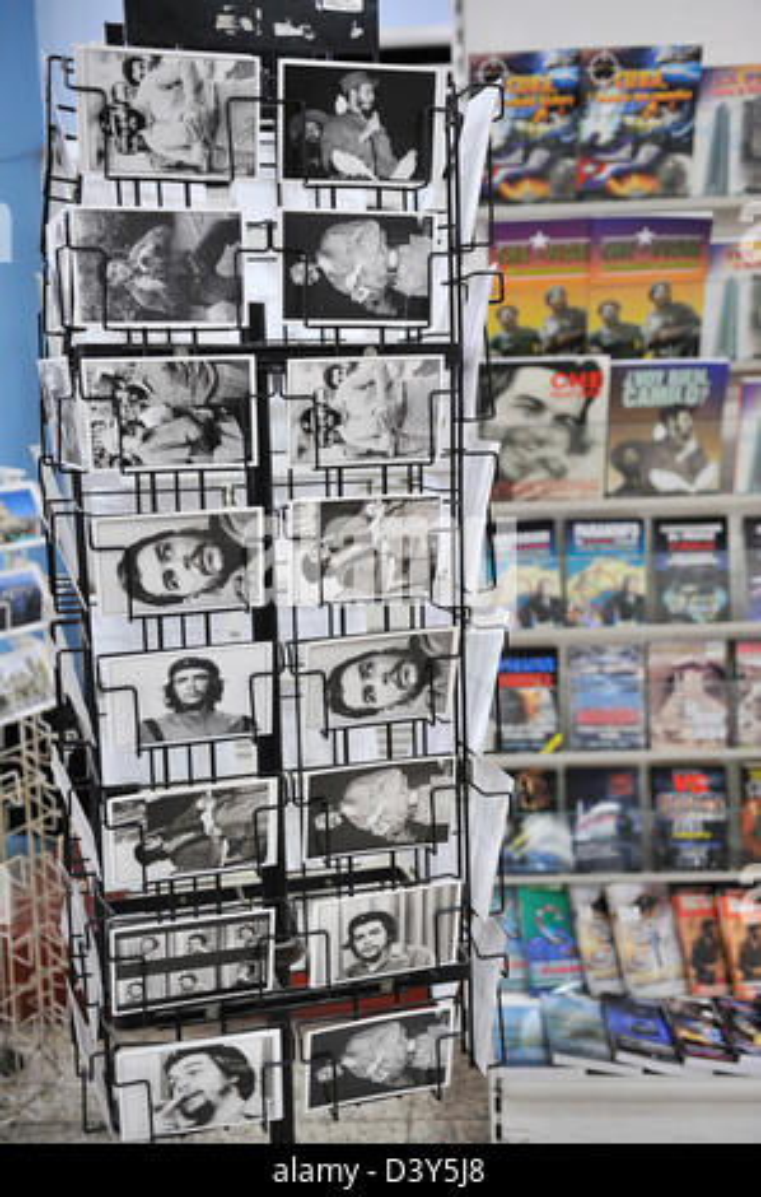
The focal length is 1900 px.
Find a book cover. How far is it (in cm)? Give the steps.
Location: (533, 123)
Endpoints: (530, 54), (535, 202)
Apparent span = √((535 - 530)² + (202 - 54)²) = 148 px
True span ≈ 20.0 cm
Depth = focal length · true span / apparent span = 1900 · 20.0 / 148 = 256.8 cm
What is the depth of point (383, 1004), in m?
1.77
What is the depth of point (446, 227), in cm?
172.9
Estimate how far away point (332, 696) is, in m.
1.70
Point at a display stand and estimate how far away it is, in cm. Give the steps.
Location: (286, 671)
Endpoints: (255, 98), (271, 1137)
Apparent span = √((271 - 255)² + (1137 - 98)²) = 1039 px
True span ≈ 95.4 cm
Depth = focal length · true span / apparent span = 1900 · 95.4 / 1039 = 174.5 cm
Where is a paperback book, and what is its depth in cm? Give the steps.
Location: (637, 120)
Endpoints: (622, 197), (650, 47)
Apparent span = √((650 - 622)² + (197 - 47)²) = 153 px
True span ≈ 20.5 cm
Depth = focal length · true span / apparent span = 1900 · 20.5 / 153 = 254.6 cm
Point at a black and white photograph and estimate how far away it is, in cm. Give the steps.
Location: (166, 115)
Endpoints: (80, 103), (258, 126)
Apparent span = √((258 - 80)² + (126 - 103)²) = 179 px
True span ≈ 15.3 cm
Depth = focal length · true span / apparent span = 1900 · 15.3 / 179 = 162.4 cm
